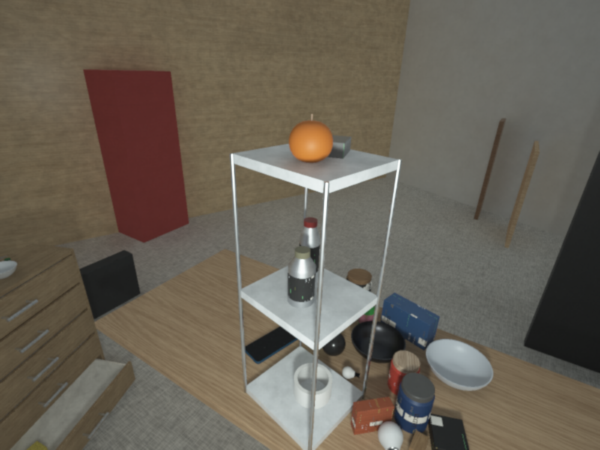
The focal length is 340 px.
### What is the distance between the camera and the phone near column 269, row 344 (m)?
about 0.991 meters

### Estimate the camera's range to the bowl near column 459, row 364. (in m)
about 0.947 meters

### Pick the nearer of the jar near column 414, row 403 and pixel column 250, row 307.
the jar near column 414, row 403

### In this photo, does the box near column 410, row 320 lie less than 0.5 meters from the point the shot was taken from?
nope

### Does pixel column 137, row 329 lie farther from the camera than pixel column 479, row 375?
yep

### Need the camera-distance difference: pixel column 94, row 370 minus pixel column 462, row 405. (in m)
about 0.734 meters

### Is pixel column 284, row 366 in excess of 2 meters from the lens?
nope

